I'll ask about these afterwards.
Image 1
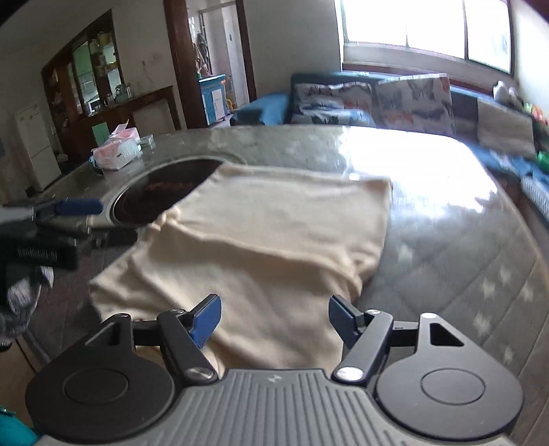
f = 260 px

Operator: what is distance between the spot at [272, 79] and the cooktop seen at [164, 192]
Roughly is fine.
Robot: 2.0 m
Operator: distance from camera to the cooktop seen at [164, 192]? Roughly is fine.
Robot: 0.4 m
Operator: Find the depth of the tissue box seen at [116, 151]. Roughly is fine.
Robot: 0.5 m
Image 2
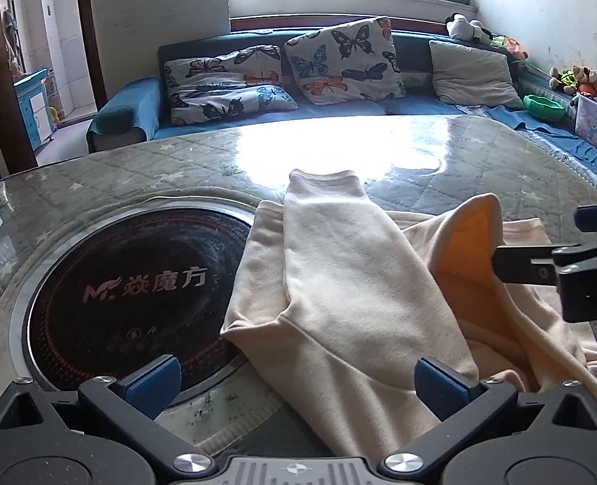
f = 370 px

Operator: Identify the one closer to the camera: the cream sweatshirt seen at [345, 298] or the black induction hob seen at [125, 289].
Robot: the cream sweatshirt
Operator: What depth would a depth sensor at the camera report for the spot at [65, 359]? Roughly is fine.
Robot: 0.2 m
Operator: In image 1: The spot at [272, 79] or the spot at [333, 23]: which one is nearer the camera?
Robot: the spot at [333, 23]
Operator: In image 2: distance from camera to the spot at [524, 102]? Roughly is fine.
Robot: 1.8 m
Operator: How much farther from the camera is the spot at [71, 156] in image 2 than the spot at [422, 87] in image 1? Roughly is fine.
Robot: 0.9 m
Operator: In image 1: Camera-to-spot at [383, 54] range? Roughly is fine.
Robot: 1.9 m
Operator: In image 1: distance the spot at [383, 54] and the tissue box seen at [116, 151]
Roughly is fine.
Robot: 2.6 m
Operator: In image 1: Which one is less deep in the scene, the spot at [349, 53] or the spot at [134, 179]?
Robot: the spot at [134, 179]
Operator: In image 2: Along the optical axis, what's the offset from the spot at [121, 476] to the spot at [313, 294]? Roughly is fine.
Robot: 0.2 m
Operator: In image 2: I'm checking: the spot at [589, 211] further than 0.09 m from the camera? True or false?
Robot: true
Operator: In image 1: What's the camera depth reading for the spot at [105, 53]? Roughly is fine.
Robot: 2.1 m
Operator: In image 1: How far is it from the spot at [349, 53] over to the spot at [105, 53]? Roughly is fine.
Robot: 3.1 m
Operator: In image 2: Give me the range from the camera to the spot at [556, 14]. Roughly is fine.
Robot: 1.6 m
